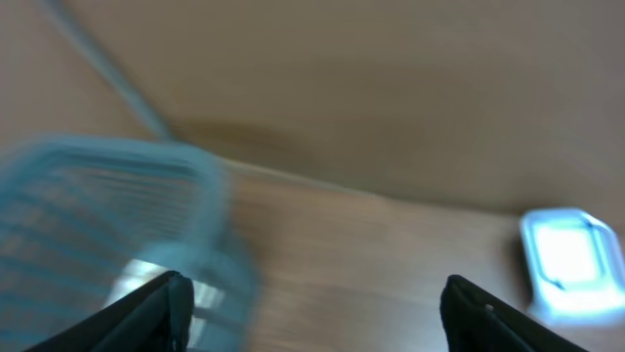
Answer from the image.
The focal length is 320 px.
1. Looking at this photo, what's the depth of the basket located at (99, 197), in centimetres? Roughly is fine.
The depth is 44cm.
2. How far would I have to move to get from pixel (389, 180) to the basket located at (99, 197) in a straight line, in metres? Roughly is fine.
That's roughly 0.44m.
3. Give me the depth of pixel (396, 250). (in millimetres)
Pixel (396, 250) sits about 519mm away.
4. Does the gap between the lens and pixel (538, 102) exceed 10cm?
Yes.
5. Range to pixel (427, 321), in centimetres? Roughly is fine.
45cm or so.
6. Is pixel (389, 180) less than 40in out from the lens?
Yes.
